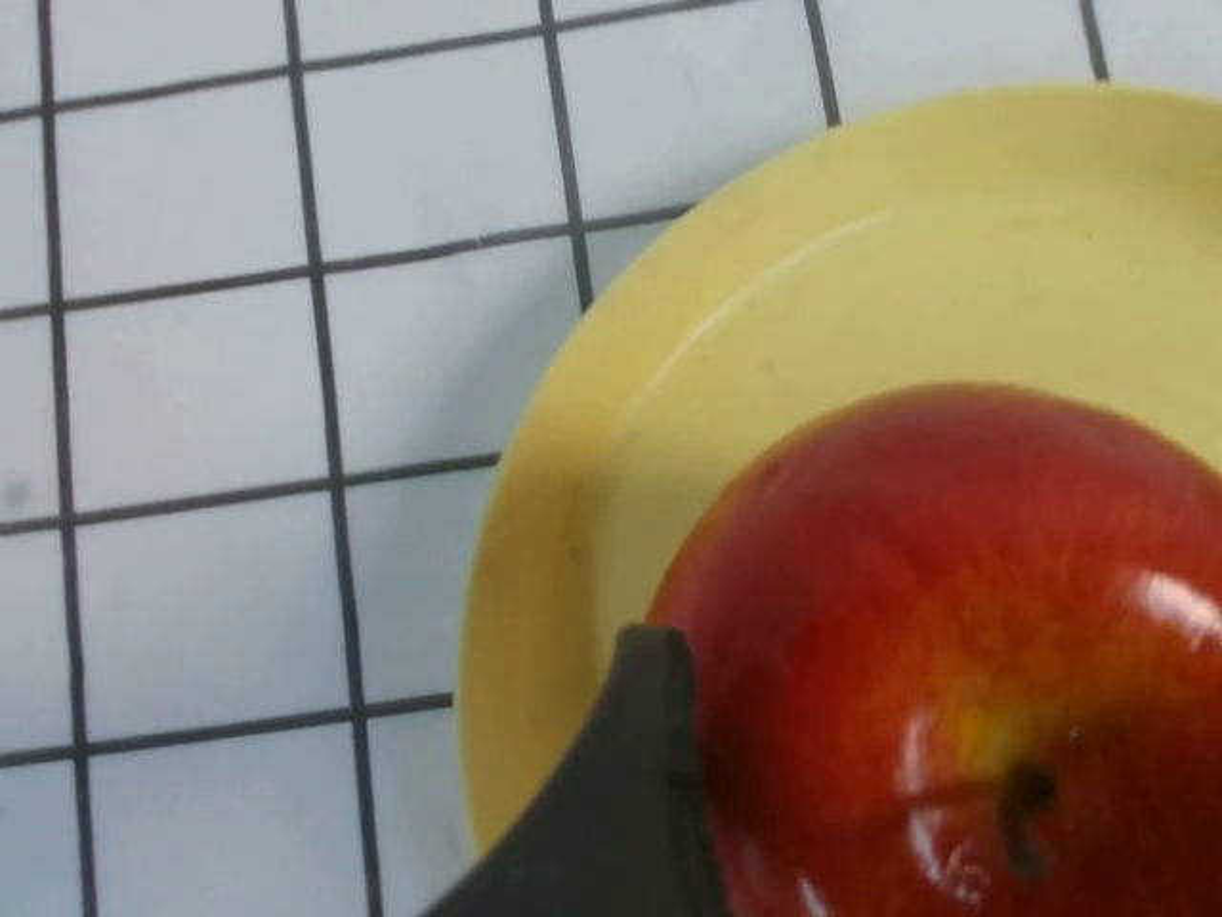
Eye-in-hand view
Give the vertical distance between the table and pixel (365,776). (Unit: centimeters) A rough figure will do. Approximately 0 cm.
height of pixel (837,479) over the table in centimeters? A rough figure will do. Approximately 7 cm.
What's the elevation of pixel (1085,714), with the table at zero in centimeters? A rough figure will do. Approximately 8 cm.
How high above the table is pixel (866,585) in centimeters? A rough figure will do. Approximately 8 cm.
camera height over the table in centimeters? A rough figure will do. Approximately 19 cm.
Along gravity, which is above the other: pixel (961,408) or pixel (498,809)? Pixel (961,408).
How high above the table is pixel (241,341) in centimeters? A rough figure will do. Approximately 0 cm.
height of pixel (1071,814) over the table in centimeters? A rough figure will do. Approximately 8 cm.
